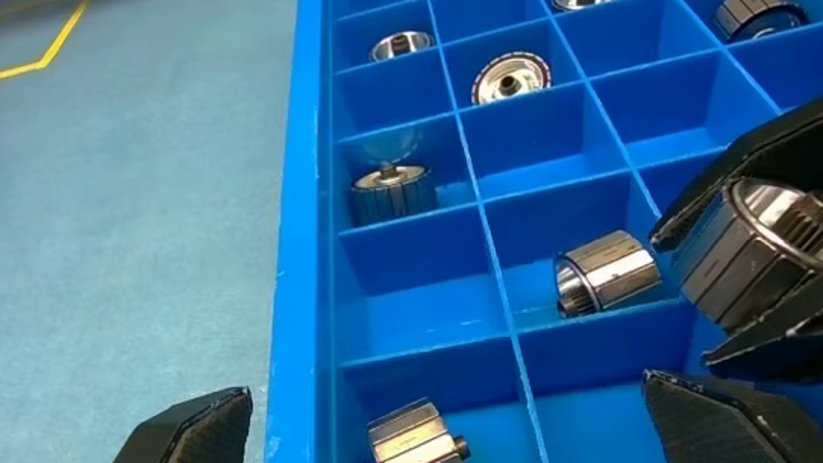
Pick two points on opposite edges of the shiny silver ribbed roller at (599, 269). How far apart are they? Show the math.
True span ≈ 2.2 cm
Edges: (588, 242), (615, 307)
Apparent span = √((615 − 588)² + (307 − 242)²) = 70 px
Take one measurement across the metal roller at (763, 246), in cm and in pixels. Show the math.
True span ≈ 2.6 cm
Edges: (726, 185), (790, 288)
Apparent span = √((790 − 726)² + (288 − 185)²) = 121 px
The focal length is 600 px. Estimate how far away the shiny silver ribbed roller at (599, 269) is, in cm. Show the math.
Depth = focal length × true span ÷ apparent span = 600 × 2.2 ÷ 70 = 18.9 cm
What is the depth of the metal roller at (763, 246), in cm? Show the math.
Depth = focal length × true span ÷ apparent span = 600 × 2.6 ÷ 121 = 12.9 cm
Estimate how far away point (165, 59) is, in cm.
42.6
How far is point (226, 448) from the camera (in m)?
0.092
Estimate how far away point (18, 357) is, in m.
0.272
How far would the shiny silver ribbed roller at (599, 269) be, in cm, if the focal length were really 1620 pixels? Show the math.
Depth = focal length × true span ÷ apparent span = 1620 × 2.2 ÷ 70 = 50.9 cm
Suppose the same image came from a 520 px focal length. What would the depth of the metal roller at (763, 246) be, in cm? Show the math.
Depth = focal length × true span ÷ apparent span = 520 × 2.6 ÷ 121 = 11.2 cm
